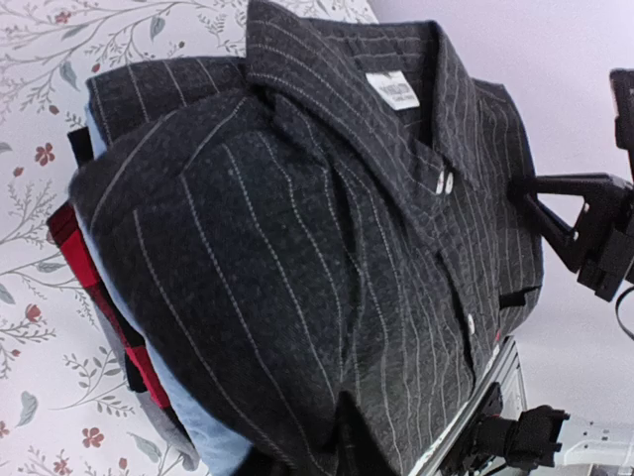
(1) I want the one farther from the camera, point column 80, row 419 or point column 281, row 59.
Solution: Depth comparison of point column 80, row 419 and point column 281, row 59: the farther is point column 80, row 419.
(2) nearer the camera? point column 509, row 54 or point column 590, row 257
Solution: Checking point column 509, row 54 against point column 590, row 257, the one with less depth is point column 590, row 257.
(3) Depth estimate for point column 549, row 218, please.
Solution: The camera is separated from point column 549, row 218 by 21.1cm.
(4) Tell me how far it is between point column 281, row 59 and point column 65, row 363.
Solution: Point column 65, row 363 lies at a distance from point column 281, row 59 of about 22.2cm.
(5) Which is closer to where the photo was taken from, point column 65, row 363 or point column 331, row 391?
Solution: Comparing point column 65, row 363 and point column 331, row 391, the smaller distance from the camera belongs to point column 331, row 391.
